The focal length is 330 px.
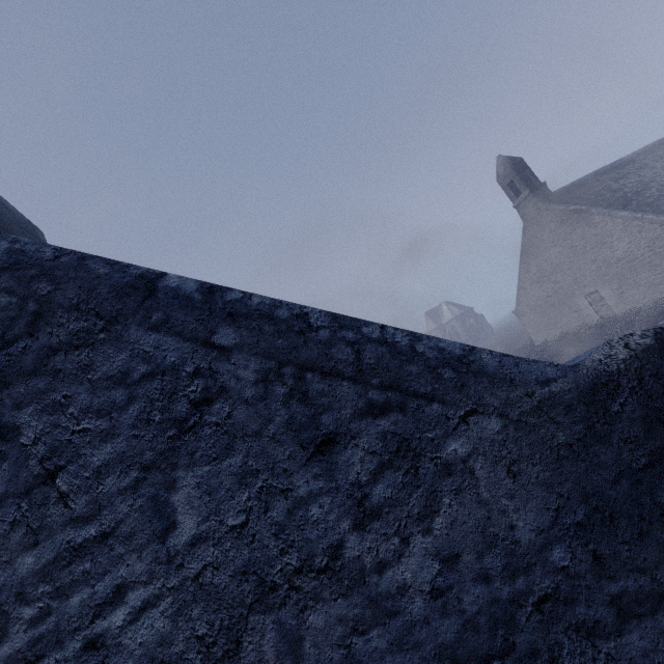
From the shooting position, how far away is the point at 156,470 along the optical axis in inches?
52.9

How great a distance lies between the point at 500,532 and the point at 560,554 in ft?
0.78

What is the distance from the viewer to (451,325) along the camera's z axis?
7344cm

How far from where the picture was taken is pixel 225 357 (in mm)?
1446

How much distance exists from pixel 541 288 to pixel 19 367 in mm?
28717

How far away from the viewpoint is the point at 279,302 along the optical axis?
160 cm

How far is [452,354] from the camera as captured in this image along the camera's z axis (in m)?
1.52

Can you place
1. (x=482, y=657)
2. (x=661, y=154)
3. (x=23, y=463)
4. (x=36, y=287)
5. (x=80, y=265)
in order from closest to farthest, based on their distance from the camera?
(x=482, y=657) → (x=23, y=463) → (x=36, y=287) → (x=80, y=265) → (x=661, y=154)

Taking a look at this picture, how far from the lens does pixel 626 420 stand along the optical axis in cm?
139

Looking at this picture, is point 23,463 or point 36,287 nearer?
point 23,463

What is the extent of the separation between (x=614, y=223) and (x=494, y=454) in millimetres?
22951

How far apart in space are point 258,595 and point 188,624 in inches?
10.8

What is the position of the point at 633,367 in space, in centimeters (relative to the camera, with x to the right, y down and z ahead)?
(132, 16, 146)

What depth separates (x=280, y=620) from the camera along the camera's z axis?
1.23m

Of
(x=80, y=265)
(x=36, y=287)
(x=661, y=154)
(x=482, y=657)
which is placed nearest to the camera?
(x=482, y=657)

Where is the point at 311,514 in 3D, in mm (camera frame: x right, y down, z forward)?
(-80, 719, 1312)

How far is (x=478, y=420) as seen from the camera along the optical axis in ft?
4.56

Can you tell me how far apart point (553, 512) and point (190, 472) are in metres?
1.46

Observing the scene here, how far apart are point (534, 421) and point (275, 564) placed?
1.18 metres

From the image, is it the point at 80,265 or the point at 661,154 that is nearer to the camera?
the point at 80,265

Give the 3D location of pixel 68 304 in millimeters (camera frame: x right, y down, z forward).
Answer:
(-1187, -124, 1498)

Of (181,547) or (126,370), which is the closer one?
(181,547)

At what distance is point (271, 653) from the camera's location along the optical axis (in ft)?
3.98
